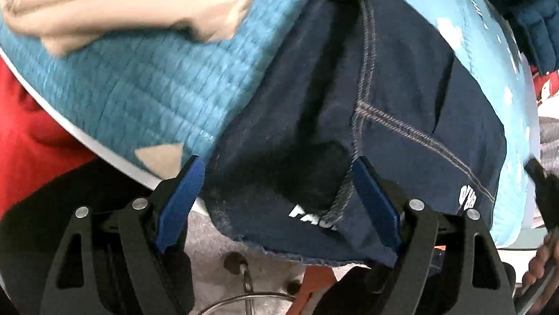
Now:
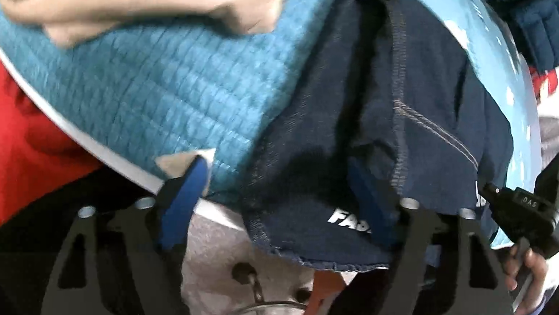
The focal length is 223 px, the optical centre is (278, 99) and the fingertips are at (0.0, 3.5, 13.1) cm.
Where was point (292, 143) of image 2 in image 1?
[251, 140]
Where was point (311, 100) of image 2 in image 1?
[269, 101]
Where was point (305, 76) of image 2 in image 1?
[266, 78]
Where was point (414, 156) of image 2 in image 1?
[375, 156]
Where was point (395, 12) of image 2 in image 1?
[368, 11]
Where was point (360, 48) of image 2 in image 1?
[330, 49]
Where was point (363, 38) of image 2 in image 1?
[334, 39]
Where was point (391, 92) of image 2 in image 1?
[356, 93]
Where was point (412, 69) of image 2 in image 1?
[385, 69]
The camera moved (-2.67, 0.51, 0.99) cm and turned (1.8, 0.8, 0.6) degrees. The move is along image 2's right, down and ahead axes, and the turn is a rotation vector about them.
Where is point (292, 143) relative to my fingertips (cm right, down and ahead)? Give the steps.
In image 1: (251, 140)
Lens distortion: small
Without the rotation = (251, 140) rotated by (-1.8, -0.8, -0.6) degrees = (248, 148)
Disparity in x = 248 - 292 = -44 px
Pixels from centre = 248 - 278 = -30 px
Depth = (focal length × move right - pixels from centre × move ahead) / disparity = (223 × (-2.67) - (-30) × 0.99) / (-44) = (-595.41 - (-29.7)) / (-44) = -565.71 / (-44) = 12.9 cm
Right of the camera = (x - centre x) × depth / focal length = (292 - 278) × 12.9 / 223 = 0.8 cm
Down from the camera = (y - centre y) × depth / focal length = (143 - 99) × 12.9 / 223 = 2.5 cm
From the fingertips = (right, down, depth) - fingertips = (0.8, 2.5, 12.9) - (0.0, 3.5, 13.1) = (0.8, -1.0, -0.2) cm
Between the fingers? yes
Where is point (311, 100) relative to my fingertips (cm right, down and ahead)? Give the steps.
In image 1: (269, 101)
Lens distortion: small
Without the rotation = (269, 101) rotated by (-1.8, -0.8, -0.6) degrees = (266, 108)
Disparity in x = 266 - 311 = -45 px
Pixels from centre = 266 - 278 = -12 px
Depth = (focal length × move right - pixels from centre × move ahead) / disparity = (223 × (-2.67) - (-12) × 0.99) / (-45) = (-595.41 - (-11.88)) / (-45) = -583.53 / (-45) = 13.0 cm
Right of the camera = (x - centre x) × depth / focal length = (311 - 278) × 13.0 / 223 = 1.9 cm
Down from the camera = (y - centre y) × depth / focal length = (100 - 99) × 13.0 / 223 = 0.1 cm
From the fingertips = (right, down, depth) - fingertips = (1.9, 0.1, 13.0) - (0.0, 3.5, 13.1) = (1.9, -3.4, -0.1) cm
Between the fingers? no
